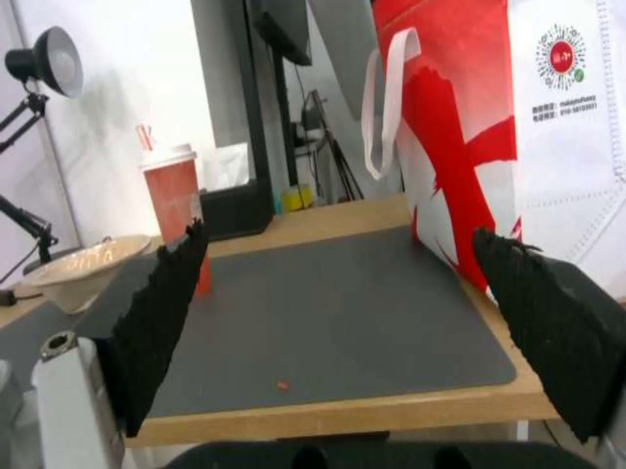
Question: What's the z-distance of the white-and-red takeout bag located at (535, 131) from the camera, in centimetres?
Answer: 29.2

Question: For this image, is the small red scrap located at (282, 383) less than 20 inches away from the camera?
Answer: yes

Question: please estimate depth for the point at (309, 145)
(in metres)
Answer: 2.217

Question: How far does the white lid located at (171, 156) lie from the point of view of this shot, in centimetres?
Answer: 48.3

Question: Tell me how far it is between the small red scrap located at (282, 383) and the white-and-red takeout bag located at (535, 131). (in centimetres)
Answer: 30.4

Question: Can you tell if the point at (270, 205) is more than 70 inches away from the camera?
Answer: no

